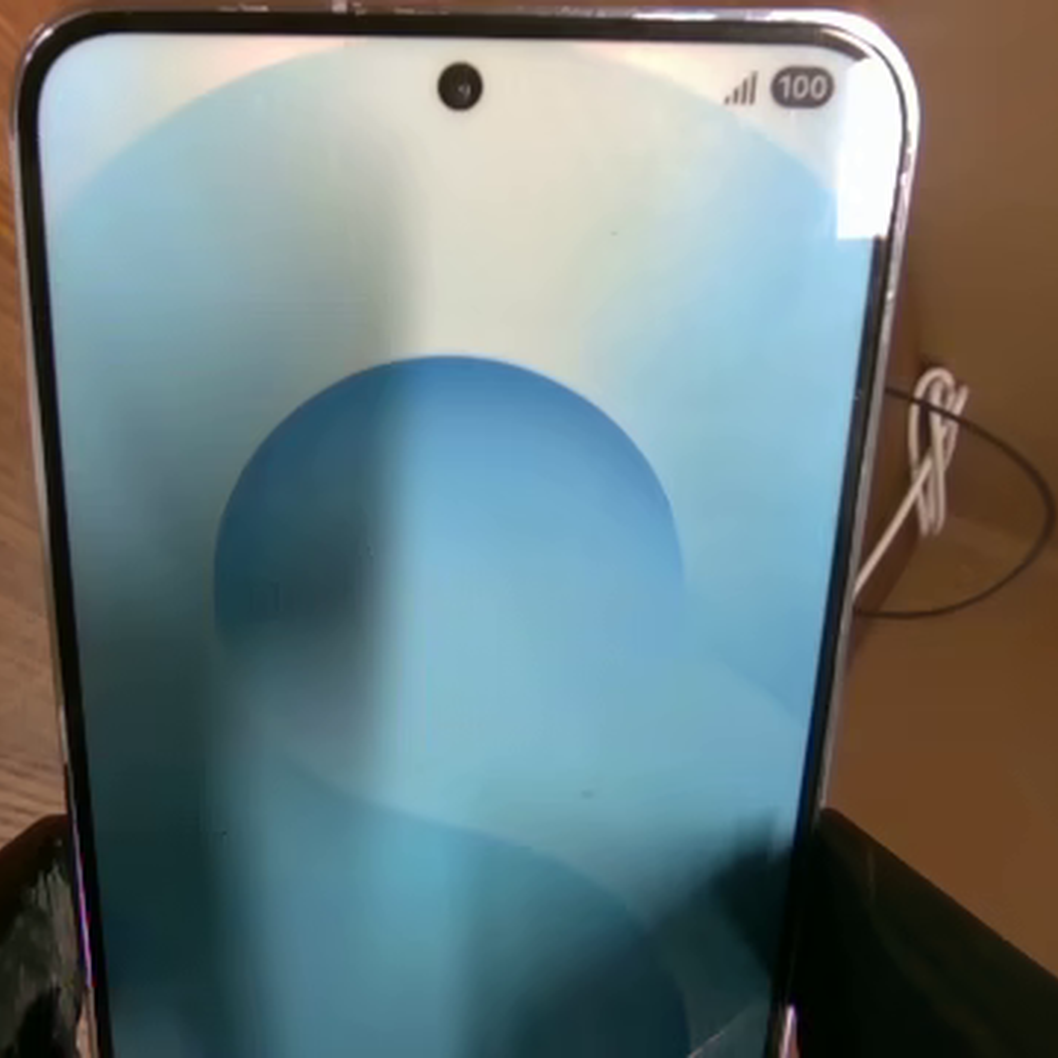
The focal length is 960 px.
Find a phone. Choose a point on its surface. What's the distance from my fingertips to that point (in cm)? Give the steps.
Where the fingertips would meet: at (432, 868), depth: about 9.5 cm
Phone: at (459, 260), depth: about 7.6 cm
Ahead = object depth - fingertip depth = 7.6 - 9.5 = -1.9 cm
Right of the fingertips: about 0.2 cm
Down from the fingertips: about -5.5 cm
Distance = sqrt(ahead^2 + right^2 + down^2) = sqrt((-1.9)^2 + 0.2^2 + (-5.5)^2) = 5.8 cm
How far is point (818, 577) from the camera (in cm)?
8.2
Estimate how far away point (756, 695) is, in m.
0.085
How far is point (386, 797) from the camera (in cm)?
8.7
